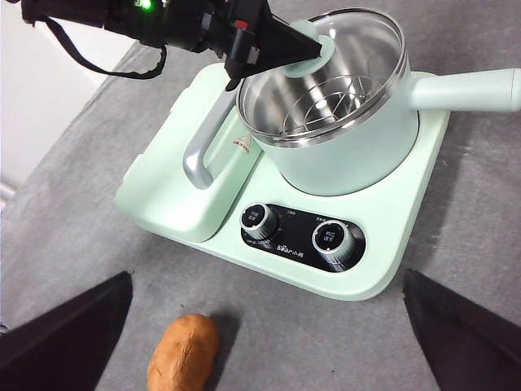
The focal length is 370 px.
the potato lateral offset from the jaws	Left 79 millimetres
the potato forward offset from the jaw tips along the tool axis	164 millimetres
